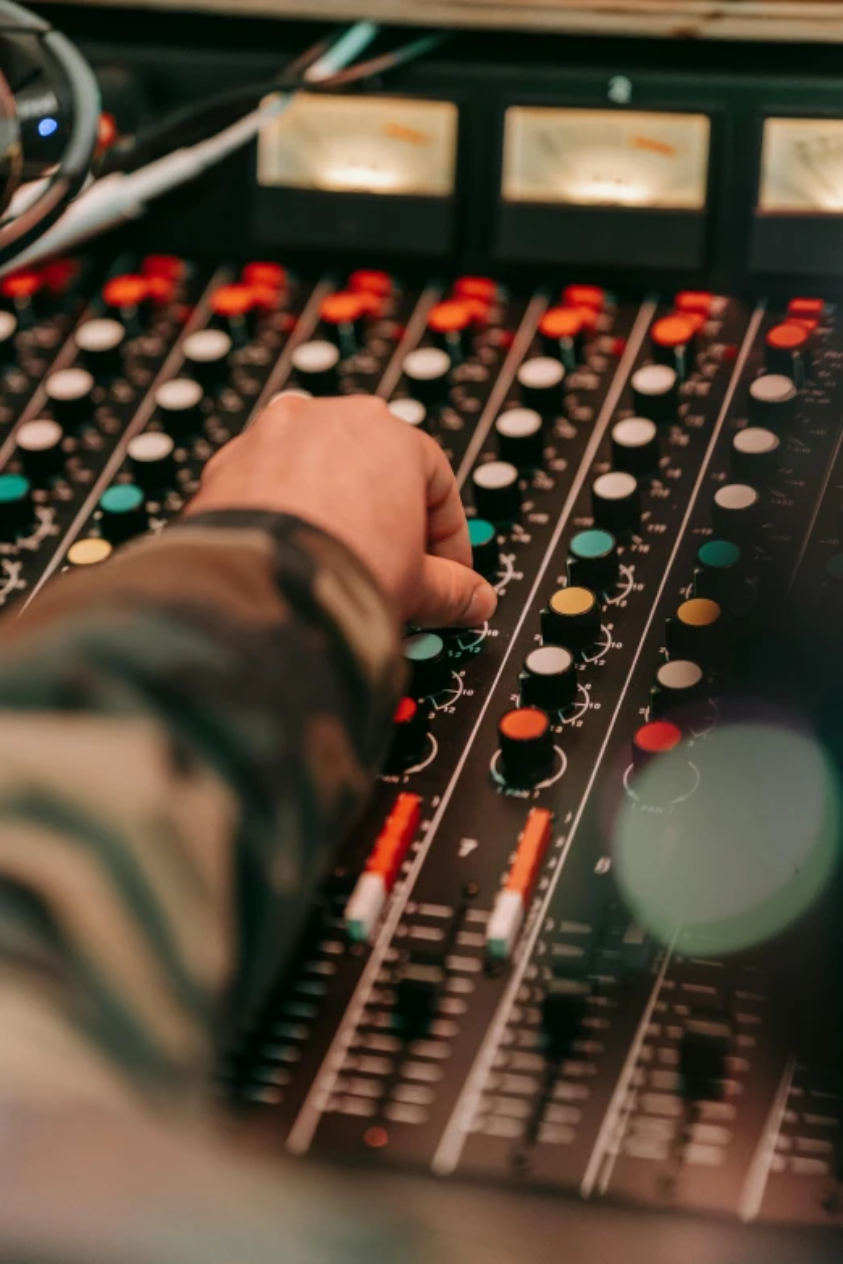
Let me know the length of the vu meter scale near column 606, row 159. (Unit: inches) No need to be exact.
3 in
